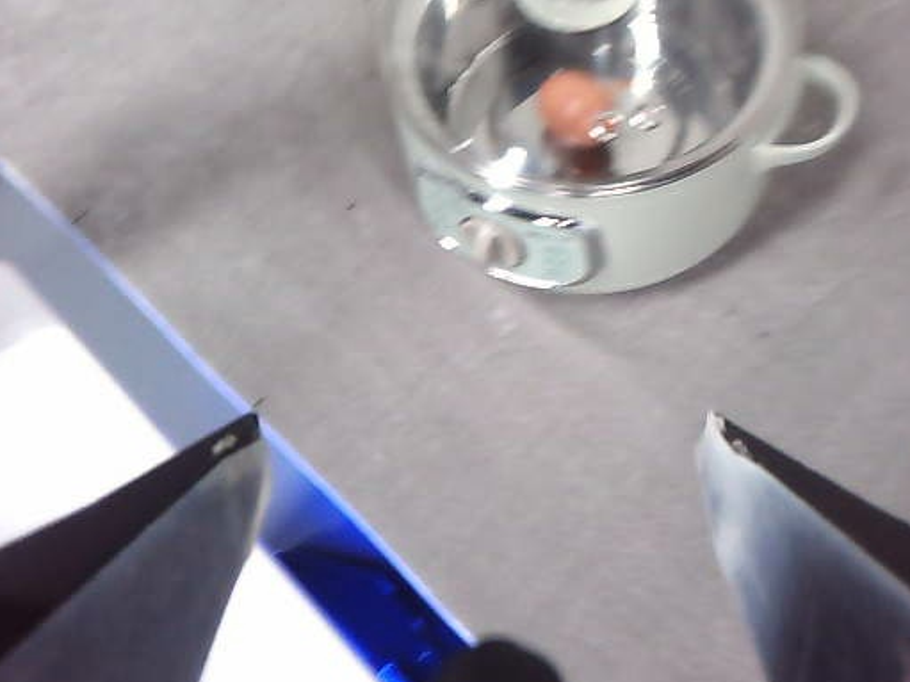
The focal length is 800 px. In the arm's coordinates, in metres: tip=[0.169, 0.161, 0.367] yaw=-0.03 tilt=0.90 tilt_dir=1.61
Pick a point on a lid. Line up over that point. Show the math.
Lid: at (588, 24)
Going straight down, the gripper lands at: (527, 652)
Offset right in the picture ≈ 0.040 m
Offset up in the picture ≈ 0.287 m
Picture right, in the arm's axes = (cos(yaw), sin(yaw)) = (cos(-0.03), sin(-0.03)) = (1.000, -0.030)
Picture up, in the arm's axes = (-sin(yaw), cos(yaw)) = (0.030, 1.000)
Move = offset right × picture right + offset up × picture up = 0.040 × (1.000, -0.030) + 0.287 × (0.030, 1.000) = (0.049, 0.286) m
New position = tip + move = (0.169, 0.161) + (0.049, 0.286) = (0.218, 0.447) m
Length of the move = √(0.049² + 0.286²) = 0.290 m
Lined up to begin with (within 0.02 m)? 0.290 ≥ 0.02, so no
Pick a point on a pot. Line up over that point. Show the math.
Pot: at (602, 104)
Going straight down, the gripper lands at: (527, 652)
Offset right in the picture ≈ 0.048 m
Offset up in the picture ≈ 0.263 m
Picture right, in the arm's axes = (cos(yaw), sin(yaw)) = (cos(-0.03), sin(-0.03)) = (1.000, -0.030)
Picture up, in the arm's axes = (-sin(yaw), cos(yaw)) = (0.030, 1.000)
Move = offset right × picture right + offset up × picture up = 0.048 × (1.000, -0.030) + 0.263 × (0.030, 1.000) = (0.056, 0.262) m
New position = tip + move = (0.169, 0.161) + (0.056, 0.262) = (0.225, 0.423) m
Length of the move = √(0.056² + 0.262²) = 0.268 m
Lined up to begin with (within 0.02 m)? 0.268 ≥ 0.02, so no
